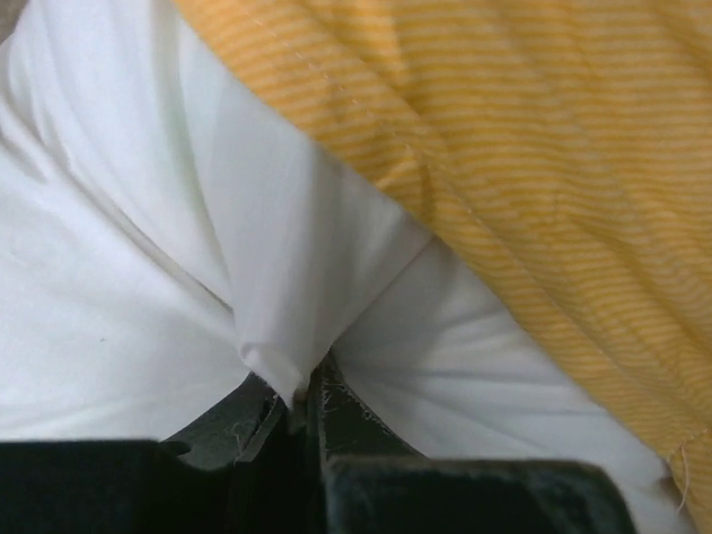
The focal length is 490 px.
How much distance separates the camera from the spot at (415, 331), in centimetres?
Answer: 14.6 cm.
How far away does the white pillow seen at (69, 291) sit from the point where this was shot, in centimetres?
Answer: 15.6 cm.
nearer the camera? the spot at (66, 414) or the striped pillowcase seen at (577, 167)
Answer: The striped pillowcase seen at (577, 167).
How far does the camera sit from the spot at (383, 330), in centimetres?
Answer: 14.4 cm.
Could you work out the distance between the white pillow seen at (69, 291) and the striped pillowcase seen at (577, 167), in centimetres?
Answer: 15.9 cm.
